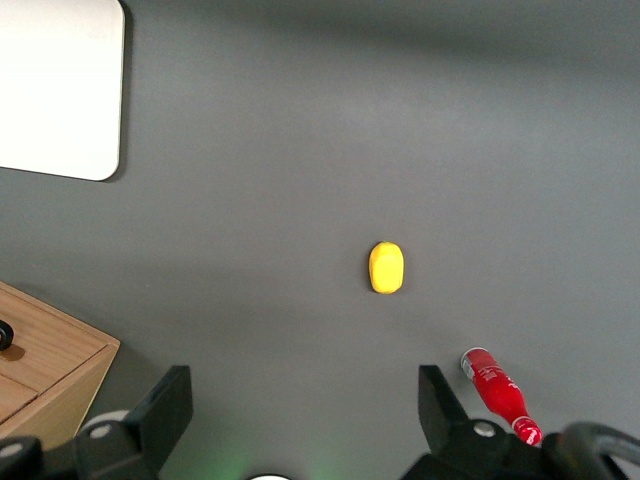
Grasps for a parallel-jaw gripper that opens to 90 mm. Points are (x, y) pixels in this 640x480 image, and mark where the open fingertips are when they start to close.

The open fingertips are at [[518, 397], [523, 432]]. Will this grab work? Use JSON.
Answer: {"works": true}

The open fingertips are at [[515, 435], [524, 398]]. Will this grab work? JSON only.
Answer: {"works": true}

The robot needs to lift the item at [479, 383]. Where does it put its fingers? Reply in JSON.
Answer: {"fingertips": [[495, 428], [535, 397]]}

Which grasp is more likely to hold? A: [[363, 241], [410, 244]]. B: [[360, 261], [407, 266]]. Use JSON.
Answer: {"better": "B", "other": "slips"}

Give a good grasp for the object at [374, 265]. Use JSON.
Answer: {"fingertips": [[362, 265], [406, 265]]}

